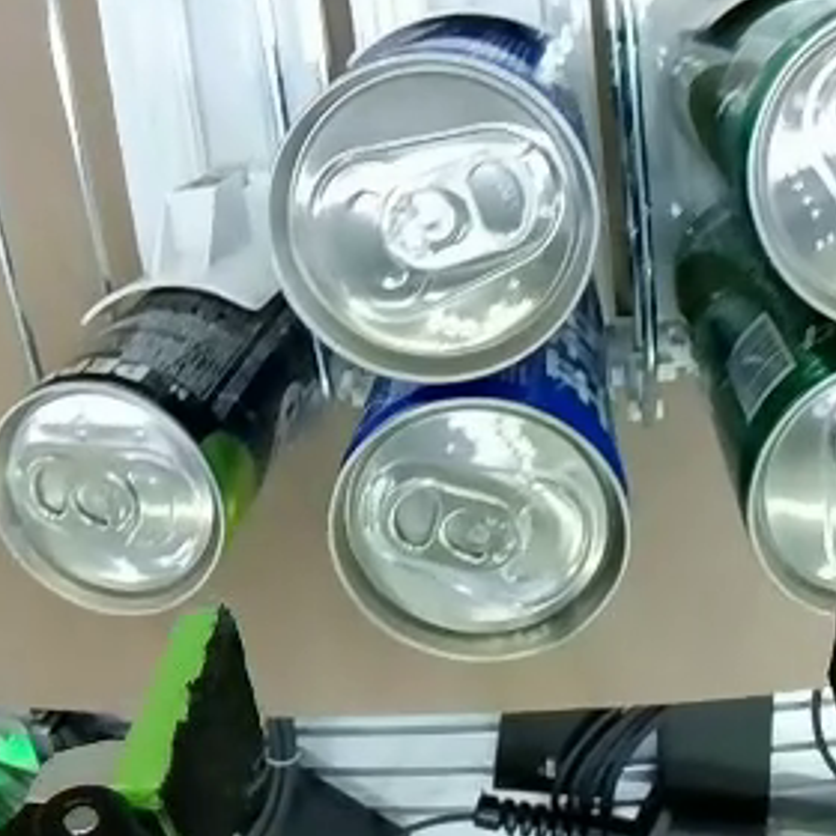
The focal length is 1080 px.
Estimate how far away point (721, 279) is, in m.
0.247
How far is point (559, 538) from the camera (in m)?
0.181
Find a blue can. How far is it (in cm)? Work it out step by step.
Location: (476, 515)
Edges: (333, 503), (623, 464)
Size in the image = √((623 − 333)² + (503 − 464)²) = 293 px
Real size ≈ 4.9 cm
Distance from the camera = focal length × real size / size in the image = 1080 × 4.9 / 293 = 18.1 cm
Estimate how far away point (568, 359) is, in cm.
19.5
